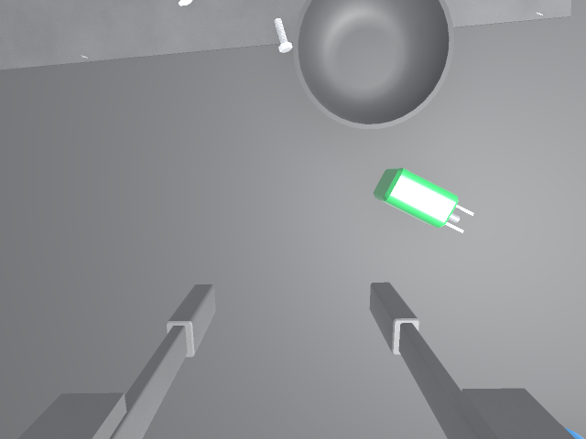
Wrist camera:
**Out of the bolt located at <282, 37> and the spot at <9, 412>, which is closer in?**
The bolt located at <282, 37>

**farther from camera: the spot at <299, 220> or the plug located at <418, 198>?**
The spot at <299, 220>

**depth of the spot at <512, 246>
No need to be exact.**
235 mm

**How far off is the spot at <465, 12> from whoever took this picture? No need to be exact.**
211 mm

